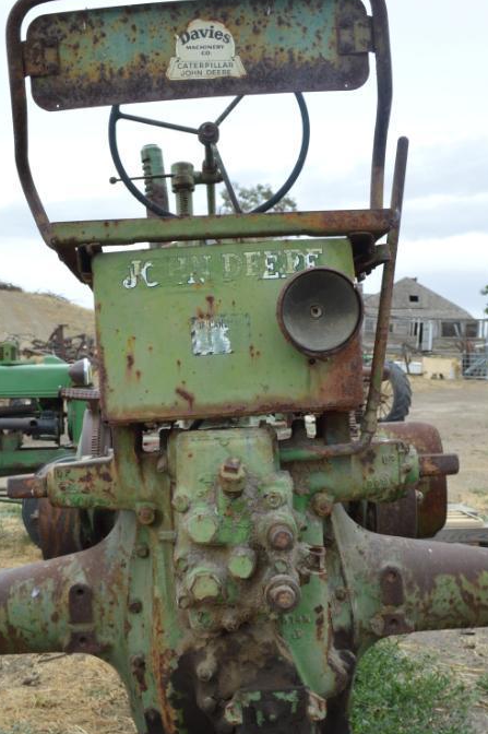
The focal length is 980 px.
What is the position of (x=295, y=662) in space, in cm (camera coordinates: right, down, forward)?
(10, 58, 189)

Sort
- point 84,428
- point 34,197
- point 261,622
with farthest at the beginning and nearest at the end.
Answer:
point 84,428
point 34,197
point 261,622

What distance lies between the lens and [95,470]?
6.90 feet

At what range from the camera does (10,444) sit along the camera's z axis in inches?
267

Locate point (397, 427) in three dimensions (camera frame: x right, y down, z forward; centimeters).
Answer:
(46, 18, 298)

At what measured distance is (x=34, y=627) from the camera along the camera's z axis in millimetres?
2086

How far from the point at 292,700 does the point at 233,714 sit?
114 mm

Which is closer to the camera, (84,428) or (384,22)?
(384,22)

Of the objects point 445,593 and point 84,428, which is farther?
point 84,428

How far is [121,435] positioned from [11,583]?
16.1 inches

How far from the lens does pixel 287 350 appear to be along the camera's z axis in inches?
77.5

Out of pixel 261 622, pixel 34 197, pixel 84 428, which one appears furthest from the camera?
pixel 84 428

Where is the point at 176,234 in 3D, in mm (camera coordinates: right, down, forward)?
(-140, -273, 2036)

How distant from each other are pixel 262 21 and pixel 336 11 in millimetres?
165

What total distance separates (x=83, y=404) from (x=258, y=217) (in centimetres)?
487

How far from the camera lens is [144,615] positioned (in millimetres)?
2091

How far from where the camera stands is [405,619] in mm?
2104

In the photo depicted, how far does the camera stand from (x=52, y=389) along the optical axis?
6.90m

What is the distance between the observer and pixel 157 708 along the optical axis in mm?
2073

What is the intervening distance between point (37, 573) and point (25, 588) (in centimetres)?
4

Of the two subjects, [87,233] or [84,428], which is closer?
[87,233]

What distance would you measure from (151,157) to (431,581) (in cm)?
158

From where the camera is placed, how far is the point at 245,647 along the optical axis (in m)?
1.86
